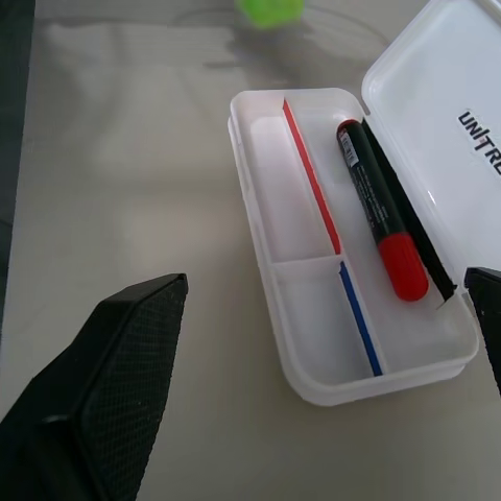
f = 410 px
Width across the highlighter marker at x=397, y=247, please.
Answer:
0.6 inches
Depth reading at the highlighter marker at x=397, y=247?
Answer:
8.3 inches
